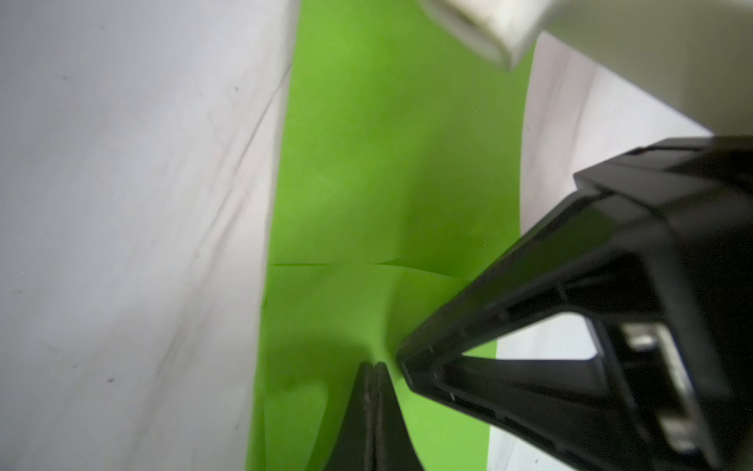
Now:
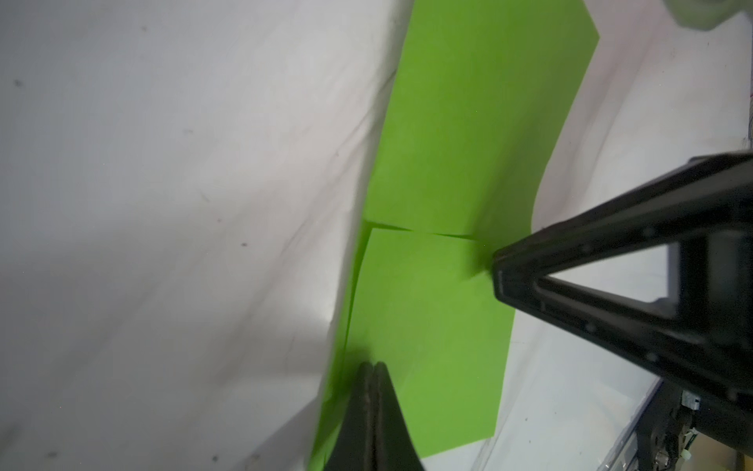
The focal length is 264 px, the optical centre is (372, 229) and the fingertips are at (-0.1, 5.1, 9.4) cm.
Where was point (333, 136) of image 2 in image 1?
[187, 237]
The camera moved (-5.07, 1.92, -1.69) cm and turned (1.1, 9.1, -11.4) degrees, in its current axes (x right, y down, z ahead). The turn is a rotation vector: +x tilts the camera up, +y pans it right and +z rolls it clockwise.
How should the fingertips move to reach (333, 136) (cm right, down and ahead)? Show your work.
Match in image 1: (187, 237)
Lens distortion: small
Without the rotation = (187, 237) rotated by (-1.1, -9.1, 11.4) degrees = (118, 197)
Shift in x = 118 - 333 = -215 px
Pixels from centre = 118 - 372 = -254 px
Depth = (focal length * move right - pixels from centre * move ahead) / shift = (264 * (-5.07) - (-254) * (-1.69)) / (-215) = (-1338.48 - 429.26) / (-215) = -1767.74 / (-215) = 8.2 cm
Right of the camera ~ -1.2 cm
Down from the camera ~ -2.7 cm
From the fingertips = (right, down, depth) - fingertips = (-1.2, -2.7, 8.2) - (-0.1, 5.1, 9.4) = (-1.1, -7.8, -1.2) cm
Between the fingers? no
